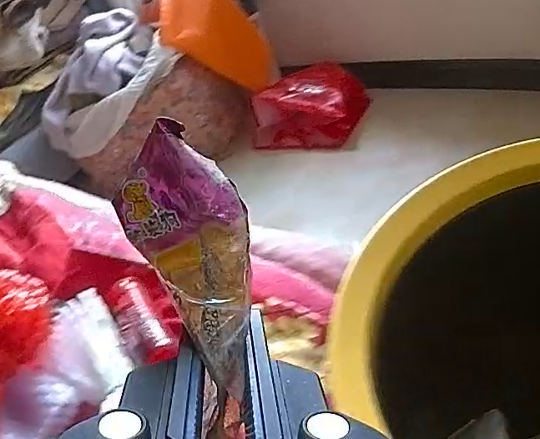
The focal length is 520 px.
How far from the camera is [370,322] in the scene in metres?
0.25

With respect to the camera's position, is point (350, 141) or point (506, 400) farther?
point (350, 141)

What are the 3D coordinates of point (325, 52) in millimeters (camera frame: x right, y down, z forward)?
(189, -541, 1612)

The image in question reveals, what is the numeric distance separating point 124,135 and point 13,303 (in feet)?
4.11

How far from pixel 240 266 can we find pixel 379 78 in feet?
5.17

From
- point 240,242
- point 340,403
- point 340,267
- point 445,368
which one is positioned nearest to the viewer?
point 240,242

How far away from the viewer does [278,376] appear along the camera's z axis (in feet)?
0.32

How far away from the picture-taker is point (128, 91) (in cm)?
139.2

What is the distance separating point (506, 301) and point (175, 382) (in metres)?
0.30

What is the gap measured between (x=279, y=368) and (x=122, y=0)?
1.88 meters

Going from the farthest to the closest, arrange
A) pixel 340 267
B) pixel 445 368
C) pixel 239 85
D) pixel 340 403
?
pixel 239 85
pixel 340 267
pixel 445 368
pixel 340 403

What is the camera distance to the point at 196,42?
1.42 m

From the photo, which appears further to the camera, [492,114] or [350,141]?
[350,141]

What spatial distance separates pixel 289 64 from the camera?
1.72 metres

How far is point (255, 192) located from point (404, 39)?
2.098ft

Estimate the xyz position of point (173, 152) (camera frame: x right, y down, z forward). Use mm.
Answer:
(-23, -16, 118)

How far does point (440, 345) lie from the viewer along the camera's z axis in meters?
0.31

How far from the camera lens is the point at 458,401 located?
31.8 cm

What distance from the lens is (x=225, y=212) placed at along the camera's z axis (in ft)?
0.38

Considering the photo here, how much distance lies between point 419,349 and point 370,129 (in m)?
1.22

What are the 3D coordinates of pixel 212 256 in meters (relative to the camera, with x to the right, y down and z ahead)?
(-0.013, 0.008, 0.112)

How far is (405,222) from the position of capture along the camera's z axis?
0.954 feet

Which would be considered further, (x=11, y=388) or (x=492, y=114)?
(x=492, y=114)
